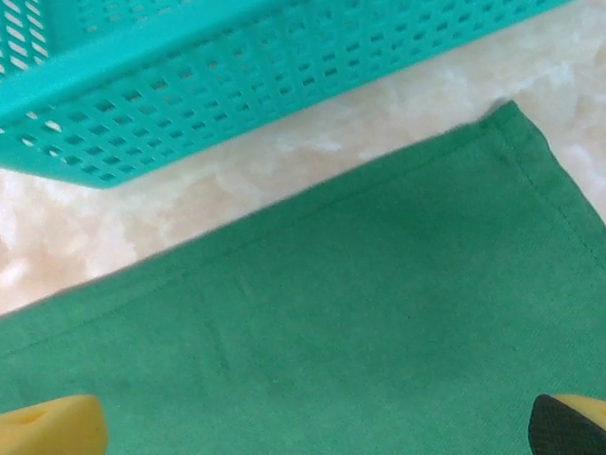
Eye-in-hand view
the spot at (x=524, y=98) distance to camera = 0.22 m
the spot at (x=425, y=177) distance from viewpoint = 0.21 m
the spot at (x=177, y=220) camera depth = 0.23 m
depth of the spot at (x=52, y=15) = 0.28 m
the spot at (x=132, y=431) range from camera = 0.20 m
